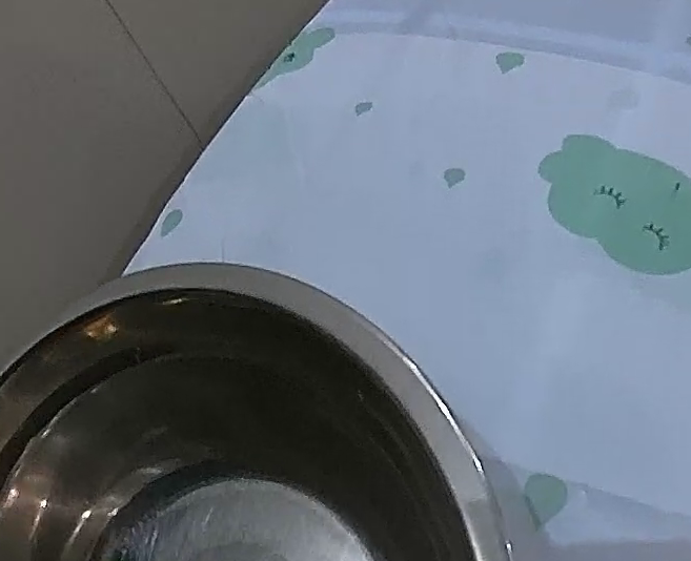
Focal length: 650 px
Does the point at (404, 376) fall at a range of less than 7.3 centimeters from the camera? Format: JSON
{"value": false}
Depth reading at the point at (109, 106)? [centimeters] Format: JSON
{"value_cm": 53.0}
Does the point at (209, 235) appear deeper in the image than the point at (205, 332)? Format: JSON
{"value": true}
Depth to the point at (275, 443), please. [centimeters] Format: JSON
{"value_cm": 17.0}
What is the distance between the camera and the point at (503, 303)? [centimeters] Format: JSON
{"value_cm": 18.8}
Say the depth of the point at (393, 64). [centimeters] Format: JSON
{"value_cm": 26.6}
